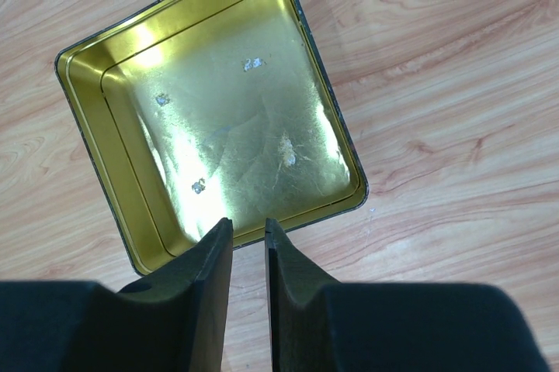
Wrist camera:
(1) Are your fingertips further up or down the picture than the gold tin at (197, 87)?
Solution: Down
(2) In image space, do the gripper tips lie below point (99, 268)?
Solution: No
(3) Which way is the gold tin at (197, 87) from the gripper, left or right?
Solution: Left
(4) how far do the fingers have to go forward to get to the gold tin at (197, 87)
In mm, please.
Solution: 149 millimetres
